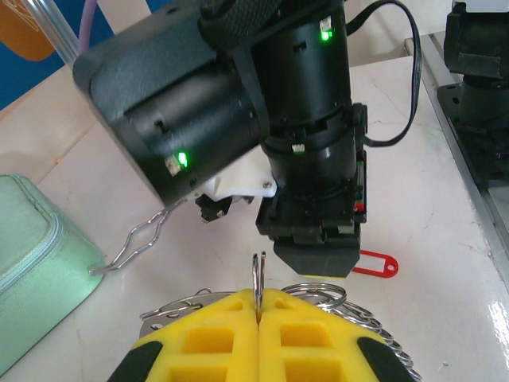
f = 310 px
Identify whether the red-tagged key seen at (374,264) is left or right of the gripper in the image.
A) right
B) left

A

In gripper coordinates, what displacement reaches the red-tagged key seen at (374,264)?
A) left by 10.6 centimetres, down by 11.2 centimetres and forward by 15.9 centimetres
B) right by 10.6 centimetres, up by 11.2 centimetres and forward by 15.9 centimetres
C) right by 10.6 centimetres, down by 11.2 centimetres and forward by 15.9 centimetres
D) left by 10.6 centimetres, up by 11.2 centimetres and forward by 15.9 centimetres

C

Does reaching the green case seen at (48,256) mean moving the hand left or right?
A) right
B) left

B

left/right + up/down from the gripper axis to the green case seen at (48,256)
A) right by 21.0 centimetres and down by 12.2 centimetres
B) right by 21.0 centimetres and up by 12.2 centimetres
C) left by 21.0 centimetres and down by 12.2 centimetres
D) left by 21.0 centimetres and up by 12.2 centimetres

C

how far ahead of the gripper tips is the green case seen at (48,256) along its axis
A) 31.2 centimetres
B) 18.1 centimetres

B

